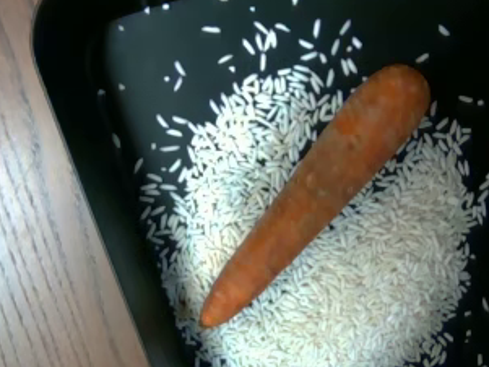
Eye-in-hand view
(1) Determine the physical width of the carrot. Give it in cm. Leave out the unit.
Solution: 2
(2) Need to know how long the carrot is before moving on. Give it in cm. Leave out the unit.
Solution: 13
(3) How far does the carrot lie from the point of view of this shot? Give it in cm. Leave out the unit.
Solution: 19
